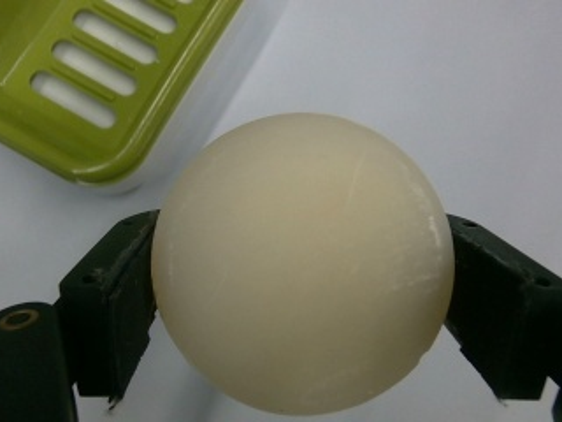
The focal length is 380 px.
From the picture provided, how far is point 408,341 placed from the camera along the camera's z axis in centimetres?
7.7

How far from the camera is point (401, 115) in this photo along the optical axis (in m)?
0.191

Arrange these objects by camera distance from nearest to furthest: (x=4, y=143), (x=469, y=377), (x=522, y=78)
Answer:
(x=4, y=143), (x=469, y=377), (x=522, y=78)

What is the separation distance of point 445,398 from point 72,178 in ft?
0.614

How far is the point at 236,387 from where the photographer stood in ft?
0.245

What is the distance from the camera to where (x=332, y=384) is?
7.5cm

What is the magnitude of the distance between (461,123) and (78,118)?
183mm

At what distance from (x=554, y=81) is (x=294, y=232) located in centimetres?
20.5

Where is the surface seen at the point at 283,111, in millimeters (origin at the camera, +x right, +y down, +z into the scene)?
(1, -48, 183)

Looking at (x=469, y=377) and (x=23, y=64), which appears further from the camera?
(x=469, y=377)

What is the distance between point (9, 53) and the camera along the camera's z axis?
15.9 centimetres

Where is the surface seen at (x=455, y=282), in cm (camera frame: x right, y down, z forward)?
(3.9, 1.6, 8.7)

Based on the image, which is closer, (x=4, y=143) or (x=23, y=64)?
(x=4, y=143)

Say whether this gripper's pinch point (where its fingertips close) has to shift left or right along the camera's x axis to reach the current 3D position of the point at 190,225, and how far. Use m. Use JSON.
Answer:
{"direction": "left", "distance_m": 0.022}

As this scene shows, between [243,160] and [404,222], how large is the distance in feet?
0.113

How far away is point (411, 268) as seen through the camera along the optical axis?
7.6cm

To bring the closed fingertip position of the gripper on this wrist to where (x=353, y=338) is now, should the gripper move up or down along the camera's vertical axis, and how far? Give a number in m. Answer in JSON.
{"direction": "down", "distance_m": 0.017}

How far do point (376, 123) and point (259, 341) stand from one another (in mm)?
143

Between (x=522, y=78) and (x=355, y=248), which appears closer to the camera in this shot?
(x=355, y=248)

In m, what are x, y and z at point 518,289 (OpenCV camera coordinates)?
(0.042, 0.014, 0.070)

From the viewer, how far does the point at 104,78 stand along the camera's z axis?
16.9 centimetres

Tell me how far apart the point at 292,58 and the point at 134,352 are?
157mm

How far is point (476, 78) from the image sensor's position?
0.656ft

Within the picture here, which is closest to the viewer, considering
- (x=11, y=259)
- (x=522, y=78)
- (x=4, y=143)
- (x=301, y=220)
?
(x=301, y=220)

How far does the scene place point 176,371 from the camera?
16.5cm

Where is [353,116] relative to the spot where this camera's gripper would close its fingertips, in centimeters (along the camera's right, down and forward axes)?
(3.2, -5.3, 7.4)

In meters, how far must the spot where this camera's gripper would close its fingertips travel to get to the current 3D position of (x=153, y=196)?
0.085
